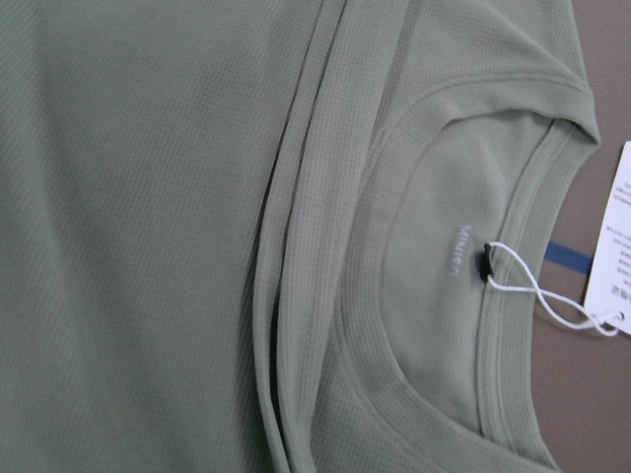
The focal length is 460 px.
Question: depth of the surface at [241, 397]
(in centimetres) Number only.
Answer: 17.8

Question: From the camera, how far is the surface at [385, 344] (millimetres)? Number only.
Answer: 193

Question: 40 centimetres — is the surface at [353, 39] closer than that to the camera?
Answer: yep

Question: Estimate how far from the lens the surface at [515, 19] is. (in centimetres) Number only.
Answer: 25.0

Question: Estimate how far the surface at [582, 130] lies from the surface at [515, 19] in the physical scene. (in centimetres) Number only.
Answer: 7.2

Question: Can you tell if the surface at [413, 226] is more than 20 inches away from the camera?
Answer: nope

